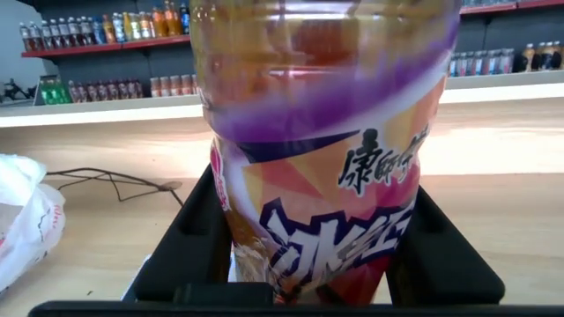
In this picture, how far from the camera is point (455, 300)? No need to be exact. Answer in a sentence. From the lens, point (455, 300) is about 62 millimetres away.
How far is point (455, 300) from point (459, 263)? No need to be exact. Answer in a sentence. Point (459, 263) lies at a distance from point (455, 300) of about 10 millimetres.
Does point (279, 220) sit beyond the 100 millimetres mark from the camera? No
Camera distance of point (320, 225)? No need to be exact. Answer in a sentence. The distance from the camera to point (320, 225) is 70 millimetres.
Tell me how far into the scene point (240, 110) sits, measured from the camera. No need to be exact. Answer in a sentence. Point (240, 110) appears at a camera distance of 62 millimetres.
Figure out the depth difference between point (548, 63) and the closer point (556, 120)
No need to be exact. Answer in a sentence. Subtracting the depth of point (556, 120) from that of point (548, 63) gives 985 millimetres.
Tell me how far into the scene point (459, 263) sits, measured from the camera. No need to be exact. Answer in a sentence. From the viewpoint of this photo, point (459, 263) is 69 millimetres away.
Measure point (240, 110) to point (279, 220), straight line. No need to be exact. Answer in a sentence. The segment joining point (240, 110) and point (279, 220) has a length of 28 millimetres.
